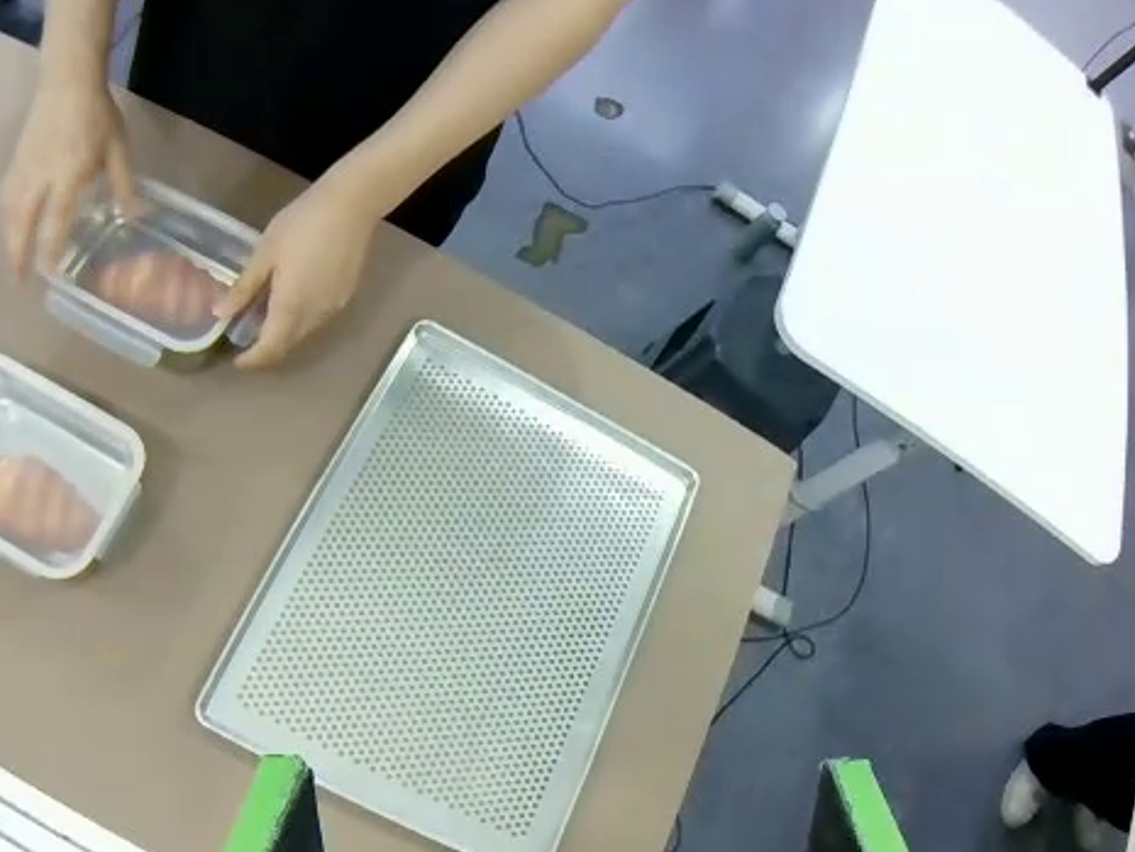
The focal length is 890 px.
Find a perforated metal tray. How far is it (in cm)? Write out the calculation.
Pixel: (435, 638)
Endpoints: (300, 515), (622, 679)
Size in pixels = √((622 − 300)² + (679 − 515)²) = 361 px
Actual size ≈ 30.6 cm
Distance = focal length × actual size ÷ size in pixels = 890 × 30.6 ÷ 361 = 75.4 cm
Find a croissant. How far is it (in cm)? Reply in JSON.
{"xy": [13, 496], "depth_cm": 58.9}
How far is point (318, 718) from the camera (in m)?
0.668
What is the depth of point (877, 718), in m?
1.892
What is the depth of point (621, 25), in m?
2.290
